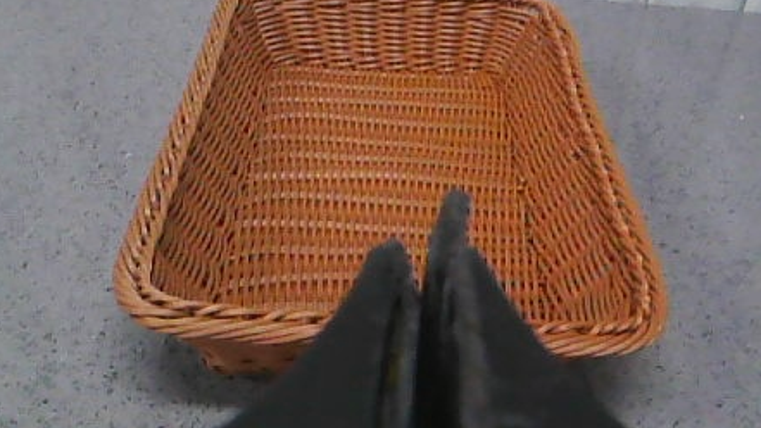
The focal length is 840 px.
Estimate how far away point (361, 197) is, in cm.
50.4
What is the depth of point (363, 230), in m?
0.480
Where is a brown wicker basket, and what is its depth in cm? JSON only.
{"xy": [345, 100], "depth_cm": 59.4}
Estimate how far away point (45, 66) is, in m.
0.613
